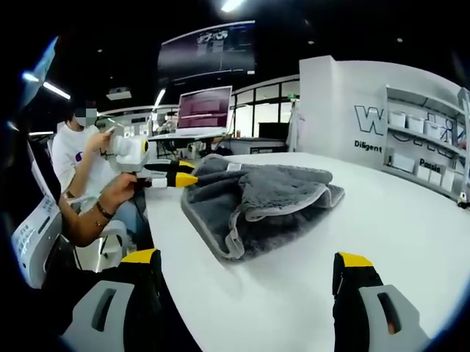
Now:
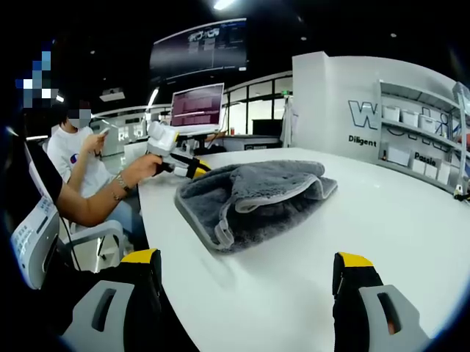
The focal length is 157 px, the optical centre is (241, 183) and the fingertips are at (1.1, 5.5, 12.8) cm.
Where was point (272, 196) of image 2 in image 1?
[284, 207]
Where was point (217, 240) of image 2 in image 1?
[227, 249]
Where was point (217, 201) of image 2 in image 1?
[226, 207]
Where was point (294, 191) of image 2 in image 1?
[305, 202]
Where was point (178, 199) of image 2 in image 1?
[186, 204]
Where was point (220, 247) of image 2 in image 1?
[229, 256]
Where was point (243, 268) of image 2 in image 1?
[251, 277]
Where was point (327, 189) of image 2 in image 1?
[335, 197]
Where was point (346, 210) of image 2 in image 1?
[352, 218]
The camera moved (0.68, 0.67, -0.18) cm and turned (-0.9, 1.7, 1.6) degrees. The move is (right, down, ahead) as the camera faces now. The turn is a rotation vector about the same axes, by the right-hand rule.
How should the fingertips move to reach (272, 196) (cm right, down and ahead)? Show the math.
In image 1: (284, 207)
Lens distortion: small
With the camera's turn undone = (284, 207) rotated by (0.9, -1.7, -1.6) degrees = (280, 203)
Parallax in x = 280 − 272 = 8 px, too small to triangulate
Depth ≈ 16.0 cm
Right of the camera = (x − centre x) × depth / focal length = (272 − 241) × 16.0 / 157 = 3.2 cm
Down from the camera = (y − centre y) × depth / focal length = (196 − 183) × 16.0 / 157 = 1.3 cm
From the fingertips = (right, down, depth) − fingertips = (3.2, 1.3, 16.0) − (1.1, 5.5, 12.8) = (2.1, -4.2, 3.2) cm
Is that point where the fingertips would close? no
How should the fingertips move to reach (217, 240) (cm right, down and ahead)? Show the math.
In image 1: (227, 249)
Lens distortion: small
With the camera's turn undone = (227, 249) rotated by (0.9, -1.7, -1.6) degrees = (224, 247)
Parallax in x = 224 − 217 = 7 px, too small to triangulate
Depth ≈ 16.7 cm
Right of the camera ≈ -2.7 cm
Down from the camera ≈ 6.5 cm
From the fingertips = (right, down, depth) − fingertips = (-2.7, 6.5, 16.7) − (1.1, 5.5, 12.8) = (-3.8, 1.0, 3.9) cm
Is that point where the fingertips would close? no
